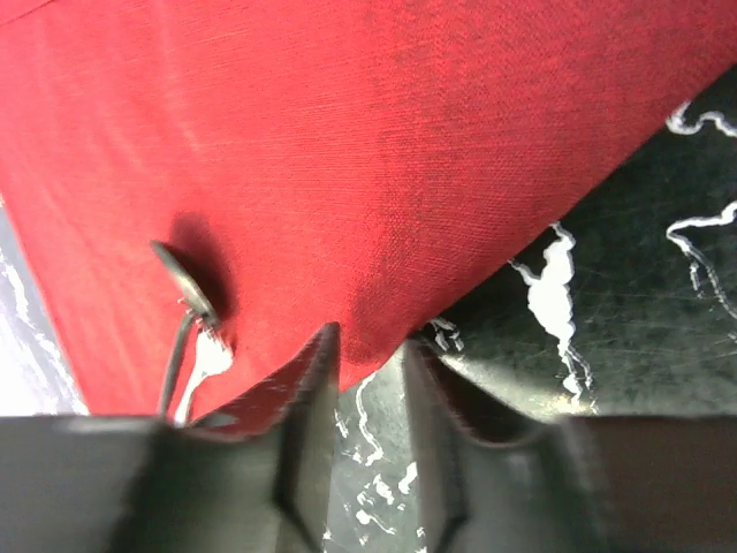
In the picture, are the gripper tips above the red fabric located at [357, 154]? No.
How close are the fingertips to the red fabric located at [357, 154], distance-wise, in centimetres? I'd put it at 5.9 centimetres.
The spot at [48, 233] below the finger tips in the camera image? No.
